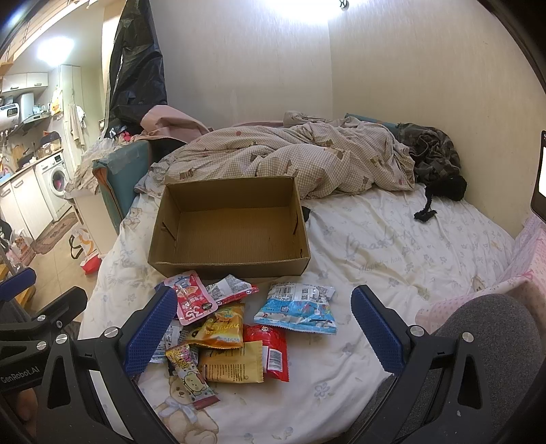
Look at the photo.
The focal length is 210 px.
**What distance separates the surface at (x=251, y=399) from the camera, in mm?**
207 mm

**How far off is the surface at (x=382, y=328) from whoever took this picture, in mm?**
72 mm

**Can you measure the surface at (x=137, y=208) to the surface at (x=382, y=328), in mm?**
788 mm

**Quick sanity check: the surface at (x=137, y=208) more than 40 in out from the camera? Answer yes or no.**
No

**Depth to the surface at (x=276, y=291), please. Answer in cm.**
33.5 cm

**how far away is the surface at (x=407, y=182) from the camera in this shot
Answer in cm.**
65.9 cm

